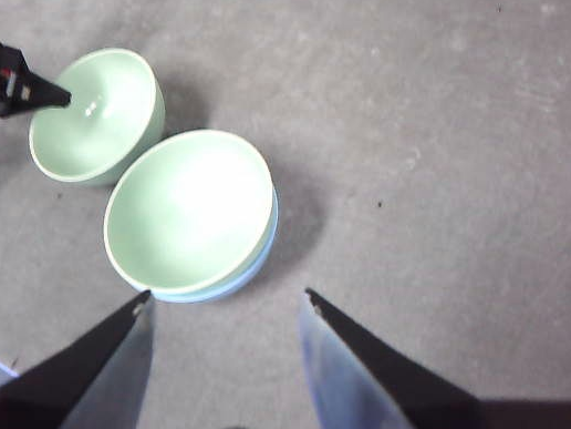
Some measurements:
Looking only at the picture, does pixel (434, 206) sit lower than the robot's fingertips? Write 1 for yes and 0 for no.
0
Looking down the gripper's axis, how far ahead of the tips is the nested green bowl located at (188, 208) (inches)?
10.9
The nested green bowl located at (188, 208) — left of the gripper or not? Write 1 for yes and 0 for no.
1
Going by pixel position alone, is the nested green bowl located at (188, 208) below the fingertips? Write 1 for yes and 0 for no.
0
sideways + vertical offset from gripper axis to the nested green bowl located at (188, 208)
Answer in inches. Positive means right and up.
-1.3, -3.2
